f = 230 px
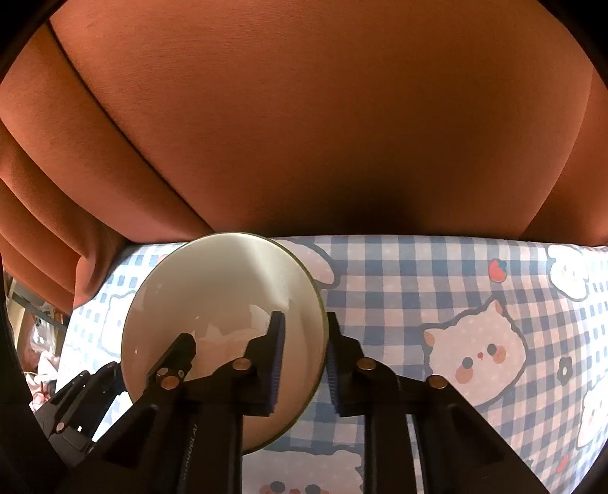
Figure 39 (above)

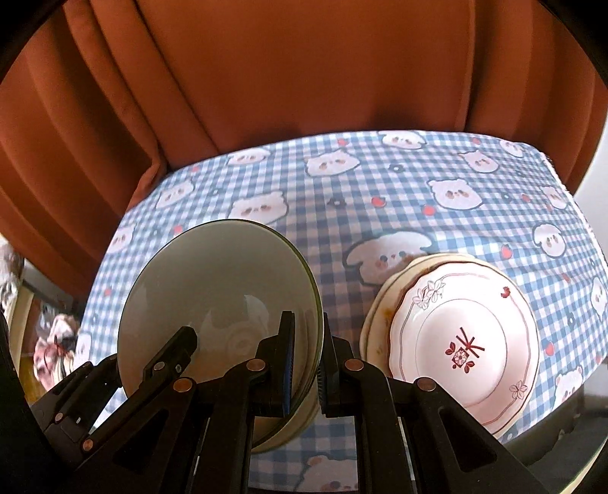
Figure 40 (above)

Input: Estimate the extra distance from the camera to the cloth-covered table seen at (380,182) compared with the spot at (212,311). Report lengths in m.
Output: 0.208 metres
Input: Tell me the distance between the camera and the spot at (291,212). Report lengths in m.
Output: 0.346 metres
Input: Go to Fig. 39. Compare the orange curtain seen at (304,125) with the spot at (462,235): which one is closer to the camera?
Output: the orange curtain seen at (304,125)
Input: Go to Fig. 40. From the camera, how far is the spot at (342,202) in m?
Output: 0.342 metres
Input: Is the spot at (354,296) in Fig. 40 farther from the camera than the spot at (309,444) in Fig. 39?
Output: yes
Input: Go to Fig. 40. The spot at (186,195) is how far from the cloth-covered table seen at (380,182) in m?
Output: 0.377 metres
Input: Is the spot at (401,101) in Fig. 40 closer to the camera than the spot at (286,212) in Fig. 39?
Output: no
